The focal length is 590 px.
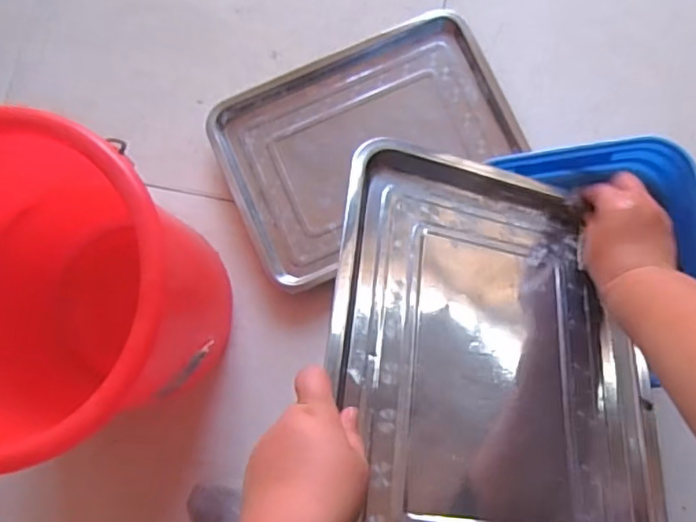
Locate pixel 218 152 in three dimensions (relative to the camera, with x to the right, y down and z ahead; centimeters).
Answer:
(-17.0, -14.5, 83.2)

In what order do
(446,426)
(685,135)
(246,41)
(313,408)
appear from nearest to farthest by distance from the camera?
1. (313,408)
2. (446,426)
3. (685,135)
4. (246,41)

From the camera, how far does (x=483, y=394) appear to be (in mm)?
473

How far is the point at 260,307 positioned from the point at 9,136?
32.7 centimetres

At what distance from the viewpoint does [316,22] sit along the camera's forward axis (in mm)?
864

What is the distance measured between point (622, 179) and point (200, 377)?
57.3 centimetres

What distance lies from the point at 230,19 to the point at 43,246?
1.321ft

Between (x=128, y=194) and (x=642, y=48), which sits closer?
(x=128, y=194)

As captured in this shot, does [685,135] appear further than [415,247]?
Yes

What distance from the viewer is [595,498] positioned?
0.445m

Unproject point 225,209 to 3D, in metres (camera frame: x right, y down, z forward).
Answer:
(-0.159, -0.067, 0.821)

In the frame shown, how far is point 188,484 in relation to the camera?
30.29 inches

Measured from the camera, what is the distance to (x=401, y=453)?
435 mm

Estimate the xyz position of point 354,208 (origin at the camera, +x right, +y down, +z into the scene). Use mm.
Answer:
(8, -43, 496)

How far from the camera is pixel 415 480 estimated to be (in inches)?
16.93

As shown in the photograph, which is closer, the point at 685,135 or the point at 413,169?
the point at 413,169

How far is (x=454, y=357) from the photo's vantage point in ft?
1.581

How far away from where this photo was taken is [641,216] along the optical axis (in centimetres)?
48.4

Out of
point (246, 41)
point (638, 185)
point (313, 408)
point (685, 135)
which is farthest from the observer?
point (246, 41)

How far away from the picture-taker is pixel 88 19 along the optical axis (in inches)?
36.42

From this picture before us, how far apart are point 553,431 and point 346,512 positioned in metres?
0.209

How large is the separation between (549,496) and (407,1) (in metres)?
0.682

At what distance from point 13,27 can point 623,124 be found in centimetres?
88.2
